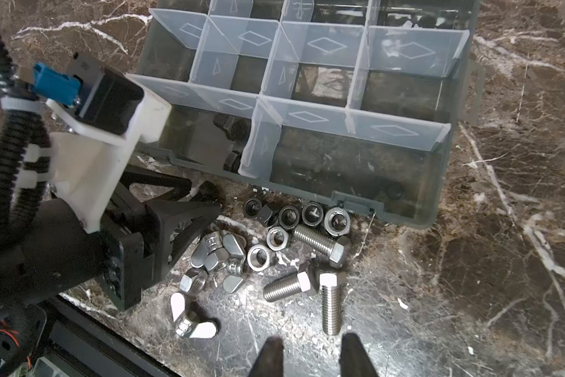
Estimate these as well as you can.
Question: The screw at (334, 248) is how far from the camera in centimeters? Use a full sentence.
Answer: The screw at (334, 248) lies at roughly 21.8 cm from the camera.

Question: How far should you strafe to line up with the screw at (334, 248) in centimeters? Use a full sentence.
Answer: I need to move sideways to line up with the screw at (334, 248), and the move is 2.1 cm to the right.

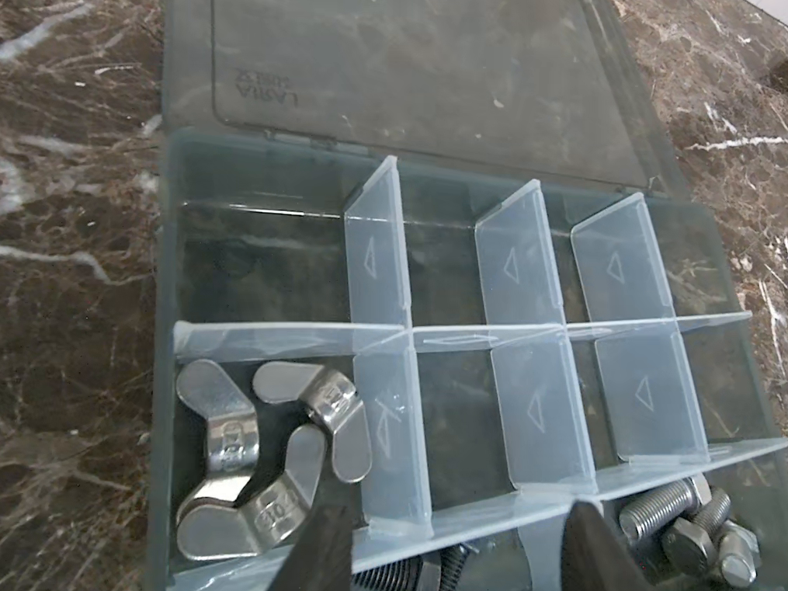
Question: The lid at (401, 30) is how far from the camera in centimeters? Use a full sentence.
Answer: The lid at (401, 30) lies at roughly 30.5 cm from the camera.

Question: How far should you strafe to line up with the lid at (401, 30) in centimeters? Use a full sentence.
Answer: I need to move sideways to line up with the lid at (401, 30), and the move is 2.8 cm to the left.

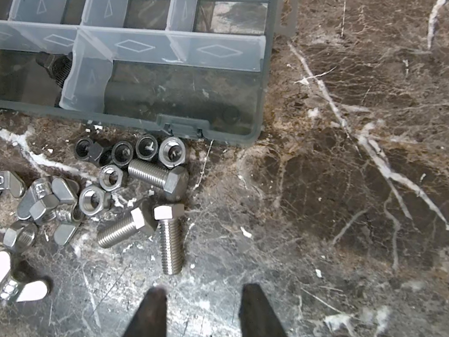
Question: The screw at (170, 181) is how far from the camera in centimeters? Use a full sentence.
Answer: The screw at (170, 181) lies at roughly 23.0 cm from the camera.

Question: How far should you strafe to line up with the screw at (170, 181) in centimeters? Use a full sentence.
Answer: I need to move sideways to line up with the screw at (170, 181), and the move is 2.3 cm to the left.

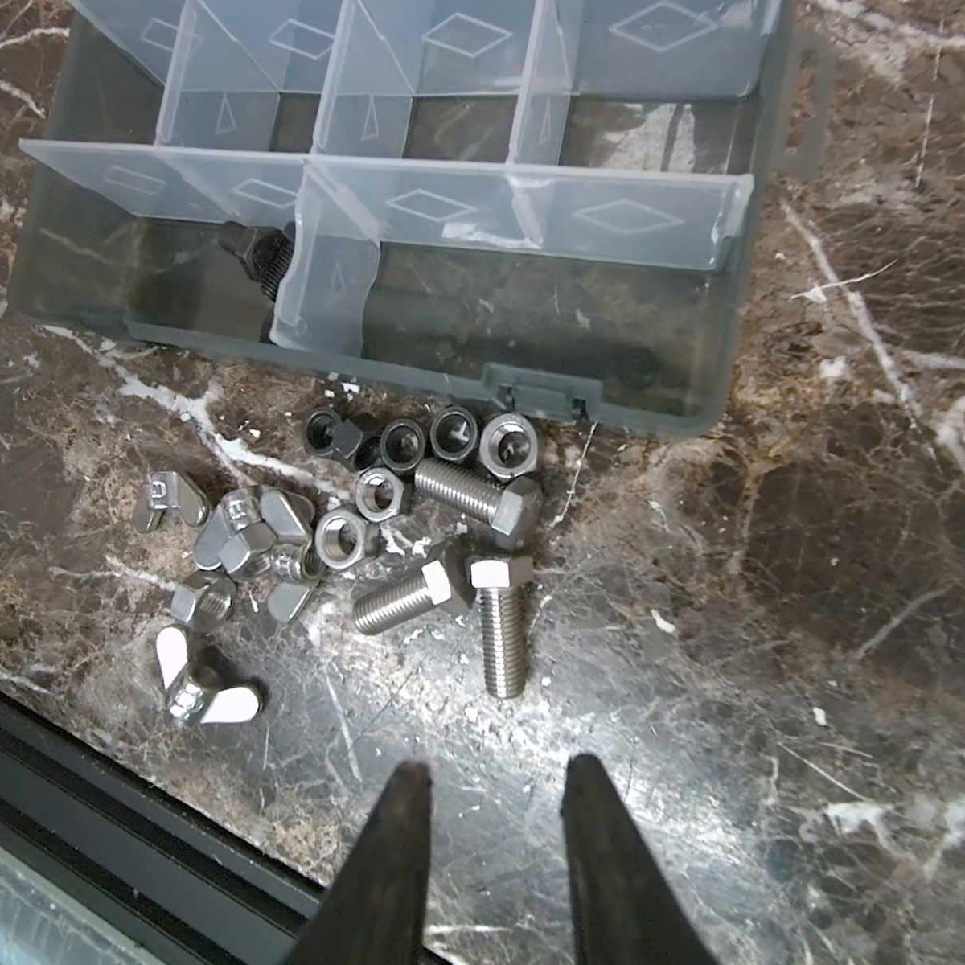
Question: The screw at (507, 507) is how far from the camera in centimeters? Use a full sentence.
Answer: The screw at (507, 507) lies at roughly 19.6 cm from the camera.

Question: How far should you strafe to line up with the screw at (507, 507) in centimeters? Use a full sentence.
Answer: I need to move sideways to line up with the screw at (507, 507), and the move is 0.6 cm to the right.

